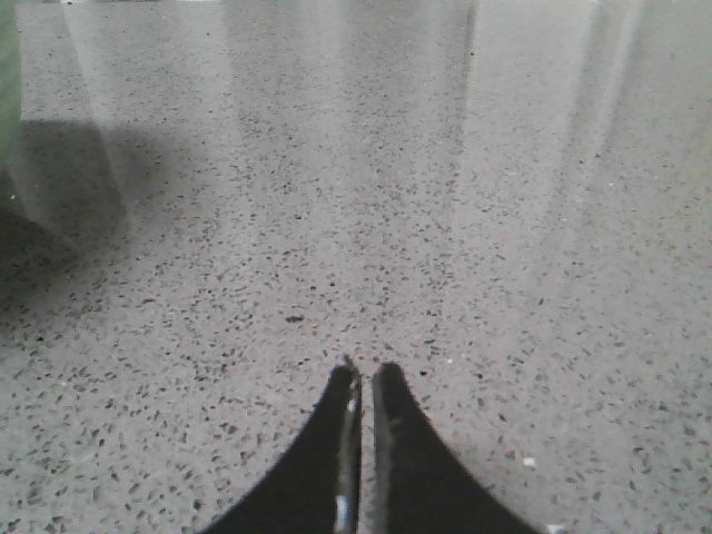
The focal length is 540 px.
In the depth comparison of the spot at [601, 316] and the spot at [528, 482], the closer one is the spot at [528, 482].
Ranking the spot at [592, 186] and the spot at [282, 124] by depth, the farther comes out as the spot at [282, 124].
Comparing how far the spot at [467, 125] and the spot at [434, 421] are from the camera, the farther is the spot at [467, 125].
